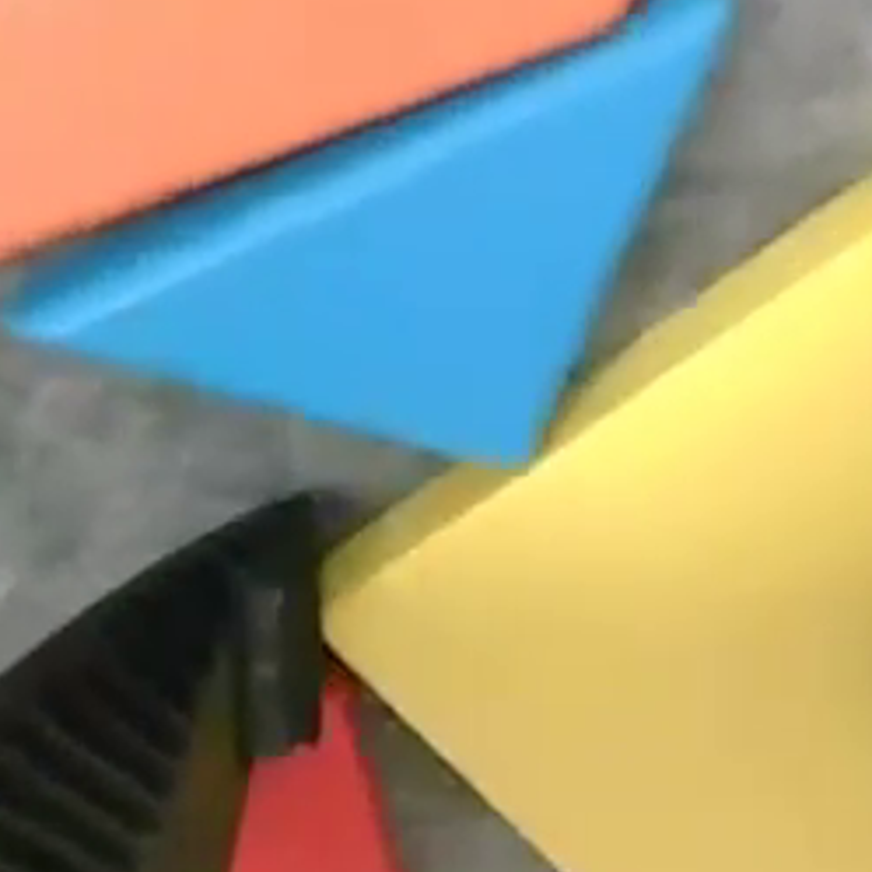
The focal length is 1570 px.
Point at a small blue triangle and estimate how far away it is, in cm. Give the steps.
Location: (404, 281)
Opposite edges: (357, 136), (501, 459)
Span in the image = √((501 - 357)² + (459 - 136)²) = 354 px
Actual span ≈ 2.4 cm
Depth = focal length · actual span / span in the image = 1570 · 2.4 / 354 = 10.6 cm
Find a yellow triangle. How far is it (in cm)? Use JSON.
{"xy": [677, 639], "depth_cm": 11.3}
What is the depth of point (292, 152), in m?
0.100
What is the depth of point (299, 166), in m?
0.099
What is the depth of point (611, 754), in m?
0.117
